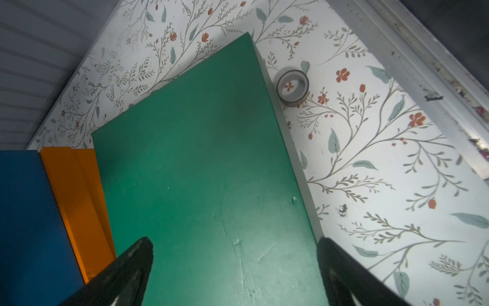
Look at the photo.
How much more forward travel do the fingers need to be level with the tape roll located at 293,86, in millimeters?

206 millimeters

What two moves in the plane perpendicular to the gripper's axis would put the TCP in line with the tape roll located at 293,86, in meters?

0.081 meters right, then 0.053 meters up

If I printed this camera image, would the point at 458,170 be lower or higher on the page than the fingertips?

higher

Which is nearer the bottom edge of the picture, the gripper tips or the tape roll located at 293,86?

the gripper tips

